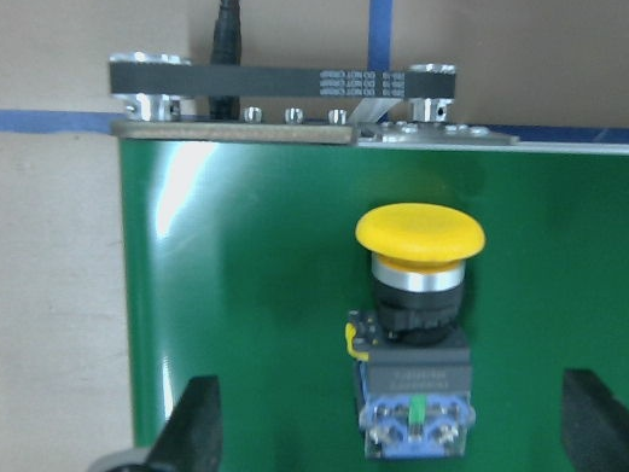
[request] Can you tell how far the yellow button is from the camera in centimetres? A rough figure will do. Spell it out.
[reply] Eighteen centimetres
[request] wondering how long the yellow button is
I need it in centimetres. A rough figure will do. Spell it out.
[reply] Four centimetres
